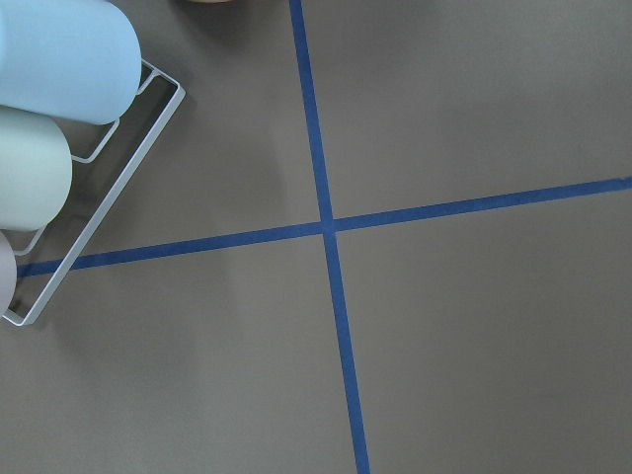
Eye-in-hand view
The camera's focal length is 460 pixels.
what depth is the point at 605,244 at -> 14 inches.
For the log: distance between the point at 52,388 and the point at 153,96? -> ~10 inches
How far back from the lens is the point at 476,59? -> The camera is 14 inches from the point at 476,59.
how far the point at 237,248 from the point at 265,335 -> It comes to 3 inches.
What's the z-distance of the point at 356,136 from the camera? -> That's 14 inches.
Depth to the point at 52,388, please. -> Roughly 14 inches from the viewpoint.
